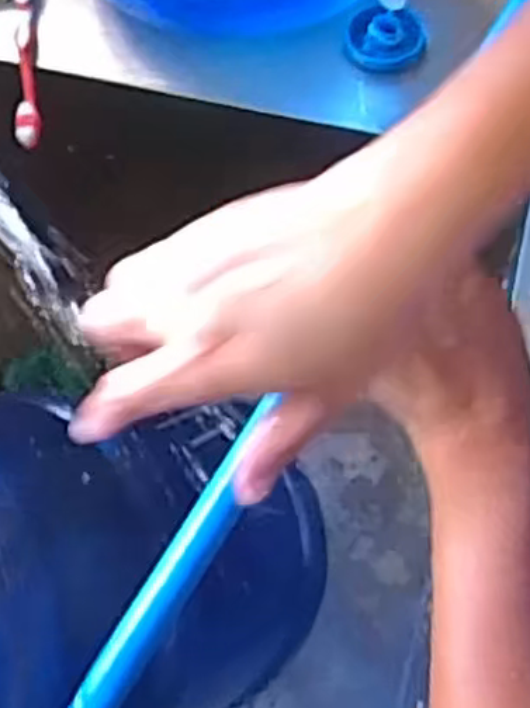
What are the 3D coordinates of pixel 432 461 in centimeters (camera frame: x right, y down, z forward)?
(7.2, 4.5, 40.9)

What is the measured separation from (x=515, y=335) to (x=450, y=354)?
0.092ft

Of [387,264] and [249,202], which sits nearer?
[387,264]

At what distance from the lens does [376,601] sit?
0.838 meters

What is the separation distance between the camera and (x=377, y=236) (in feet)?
1.027

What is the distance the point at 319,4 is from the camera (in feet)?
2.192

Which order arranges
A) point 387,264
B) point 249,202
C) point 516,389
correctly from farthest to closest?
1. point 516,389
2. point 249,202
3. point 387,264

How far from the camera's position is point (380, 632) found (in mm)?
828

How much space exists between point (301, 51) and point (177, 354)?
40.4 centimetres

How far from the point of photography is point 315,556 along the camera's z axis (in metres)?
0.726

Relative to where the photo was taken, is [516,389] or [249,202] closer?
[249,202]

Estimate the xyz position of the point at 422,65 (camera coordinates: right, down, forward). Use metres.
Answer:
(0.114, -0.209, 0.666)

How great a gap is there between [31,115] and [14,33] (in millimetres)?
83

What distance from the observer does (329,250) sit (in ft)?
1.032

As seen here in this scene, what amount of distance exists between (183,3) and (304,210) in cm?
38.8

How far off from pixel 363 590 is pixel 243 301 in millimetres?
576

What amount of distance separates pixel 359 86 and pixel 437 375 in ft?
1.061

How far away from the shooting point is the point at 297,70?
2.163ft

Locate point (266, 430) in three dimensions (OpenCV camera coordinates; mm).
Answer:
(1, 28, 355)

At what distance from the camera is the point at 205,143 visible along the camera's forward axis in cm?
79.0

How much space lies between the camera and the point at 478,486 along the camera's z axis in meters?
0.389

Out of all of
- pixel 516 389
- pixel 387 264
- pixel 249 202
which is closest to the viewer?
pixel 387 264

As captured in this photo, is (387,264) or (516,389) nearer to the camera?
(387,264)
